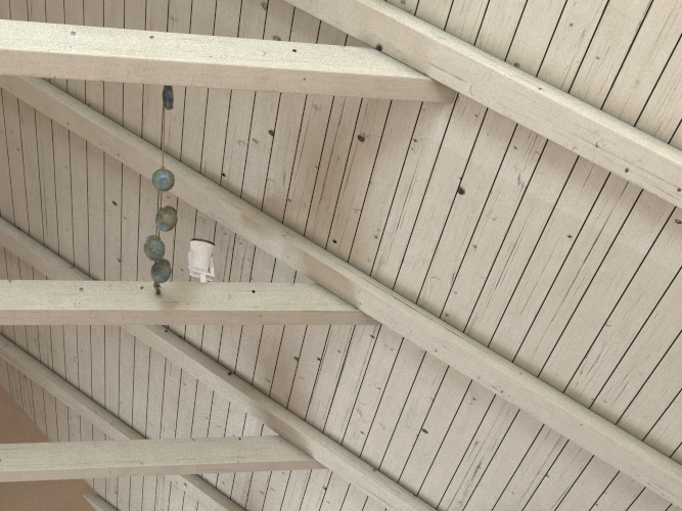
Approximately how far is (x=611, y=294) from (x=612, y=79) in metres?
0.41

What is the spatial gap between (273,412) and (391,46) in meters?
1.15

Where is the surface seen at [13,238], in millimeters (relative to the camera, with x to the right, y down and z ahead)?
(-994, -50, 2737)

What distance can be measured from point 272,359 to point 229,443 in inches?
10.6

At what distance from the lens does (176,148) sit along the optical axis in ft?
7.14

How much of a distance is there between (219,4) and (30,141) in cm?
89

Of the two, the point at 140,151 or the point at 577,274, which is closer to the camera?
the point at 577,274

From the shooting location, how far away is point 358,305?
2.03 metres

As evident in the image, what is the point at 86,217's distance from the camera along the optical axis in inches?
99.8

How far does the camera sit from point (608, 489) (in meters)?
1.93

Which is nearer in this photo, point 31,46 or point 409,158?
point 31,46

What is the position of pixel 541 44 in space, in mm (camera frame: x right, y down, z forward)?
(330, -345, 1537)

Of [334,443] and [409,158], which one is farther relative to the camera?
[334,443]

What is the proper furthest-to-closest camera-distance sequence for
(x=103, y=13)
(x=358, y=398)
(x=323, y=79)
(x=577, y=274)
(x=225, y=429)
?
(x=225, y=429) → (x=358, y=398) → (x=103, y=13) → (x=577, y=274) → (x=323, y=79)

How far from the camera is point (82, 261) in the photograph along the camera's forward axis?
2662 mm

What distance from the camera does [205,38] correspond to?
5.22ft

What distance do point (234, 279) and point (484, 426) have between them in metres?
0.73

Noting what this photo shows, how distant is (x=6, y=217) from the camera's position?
2777mm

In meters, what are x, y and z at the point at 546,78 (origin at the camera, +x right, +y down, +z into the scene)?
(0.35, -0.30, 1.56)

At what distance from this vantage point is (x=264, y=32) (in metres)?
1.86

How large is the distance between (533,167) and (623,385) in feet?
1.59

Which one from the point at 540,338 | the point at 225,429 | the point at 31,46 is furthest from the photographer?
the point at 225,429

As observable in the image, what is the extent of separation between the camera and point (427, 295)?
1.95 m
